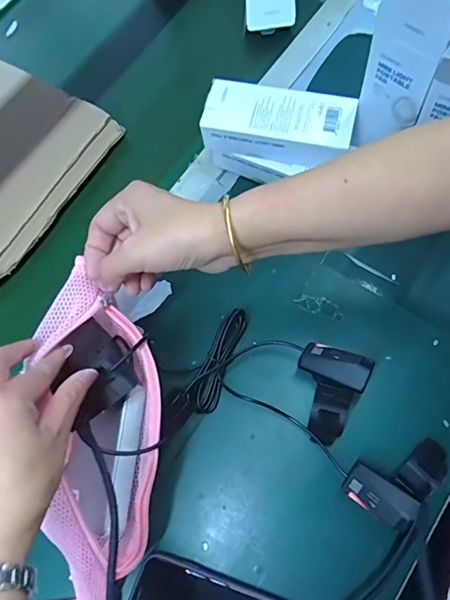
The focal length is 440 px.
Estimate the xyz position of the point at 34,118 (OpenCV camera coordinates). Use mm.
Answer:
(-233, -221, 595)

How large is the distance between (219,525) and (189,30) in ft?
2.574

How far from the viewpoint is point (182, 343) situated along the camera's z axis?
1.572ft

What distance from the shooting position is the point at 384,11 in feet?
1.243

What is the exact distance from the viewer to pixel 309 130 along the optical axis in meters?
0.475

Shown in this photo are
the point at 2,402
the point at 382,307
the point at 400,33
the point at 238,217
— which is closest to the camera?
the point at 2,402

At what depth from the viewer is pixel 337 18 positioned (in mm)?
629

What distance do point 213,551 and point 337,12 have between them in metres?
0.702

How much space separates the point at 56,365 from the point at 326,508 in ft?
0.930

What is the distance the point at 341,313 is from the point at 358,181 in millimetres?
200

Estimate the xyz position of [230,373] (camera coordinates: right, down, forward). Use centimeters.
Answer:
(0.8, 8.1, 46.1)

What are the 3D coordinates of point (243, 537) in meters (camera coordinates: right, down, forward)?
(0.019, 0.233, 0.405)

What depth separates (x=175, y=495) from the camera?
0.425 meters

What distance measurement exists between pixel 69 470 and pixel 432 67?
1.614ft

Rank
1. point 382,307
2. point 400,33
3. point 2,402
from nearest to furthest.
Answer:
1. point 2,402
2. point 400,33
3. point 382,307

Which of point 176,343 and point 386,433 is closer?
point 386,433

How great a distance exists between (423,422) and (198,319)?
10.37 inches

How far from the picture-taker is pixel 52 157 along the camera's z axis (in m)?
0.596

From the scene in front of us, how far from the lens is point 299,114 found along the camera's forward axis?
18.97 inches

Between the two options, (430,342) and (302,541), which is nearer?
(302,541)

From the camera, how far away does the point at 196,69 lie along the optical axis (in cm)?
85.3

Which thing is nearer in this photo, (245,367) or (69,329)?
(69,329)

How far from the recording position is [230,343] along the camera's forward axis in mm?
461
